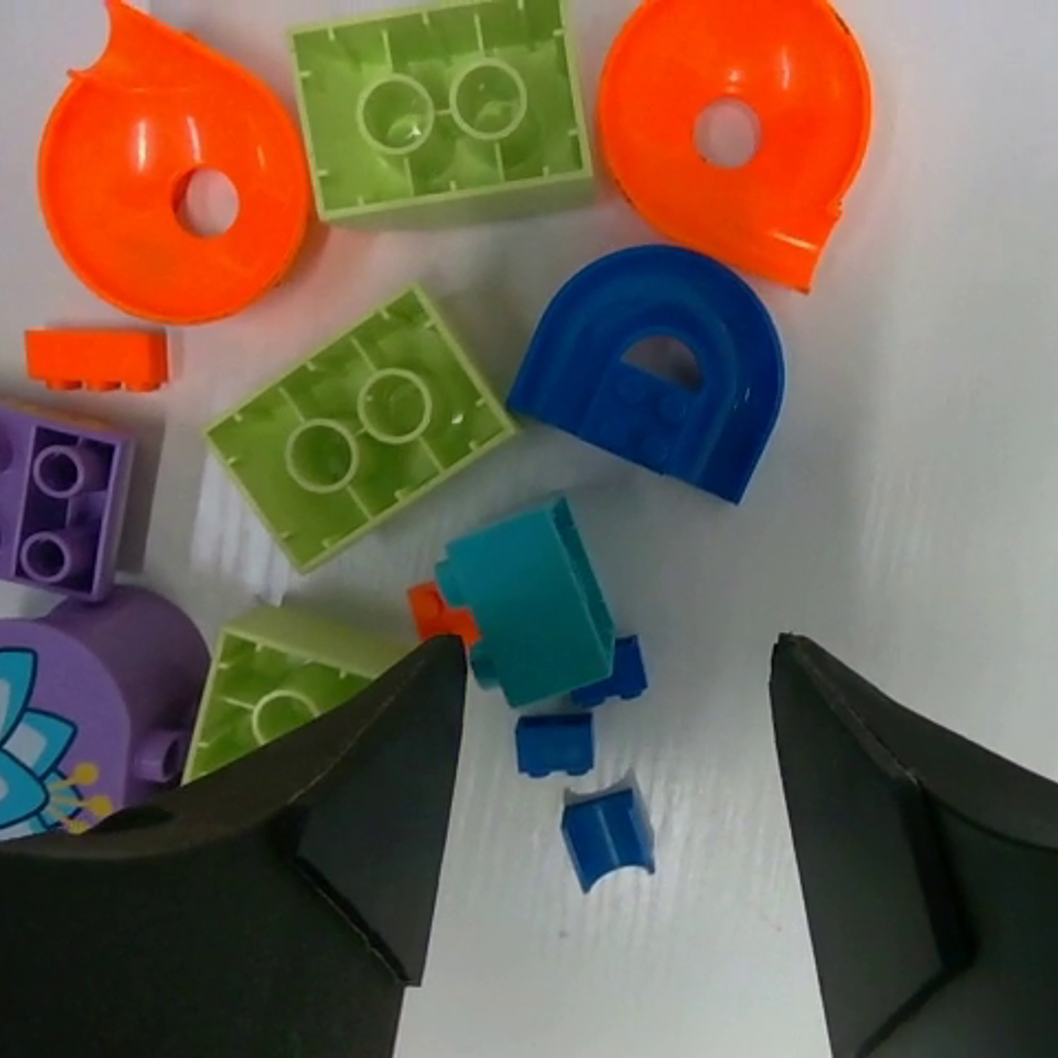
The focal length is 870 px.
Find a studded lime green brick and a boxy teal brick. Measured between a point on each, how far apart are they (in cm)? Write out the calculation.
Studded lime green brick: pixel (439, 100), depth ≈ 14.8 cm
Boxy teal brick: pixel (527, 600), depth ≈ 14.8 cm
Difference in the image plane ≈ 8.7 cm
Depth difference = 14.8 − 14.8 = 0.0 cm
Total distance = √(difference in the image plane² + depth difference²) = √(8.7² + 0.0²) = 8.7 cm
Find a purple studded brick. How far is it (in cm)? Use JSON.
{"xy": [20, 497], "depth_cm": 15.6}
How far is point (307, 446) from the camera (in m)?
0.156
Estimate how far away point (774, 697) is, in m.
0.145
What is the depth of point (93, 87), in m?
0.150
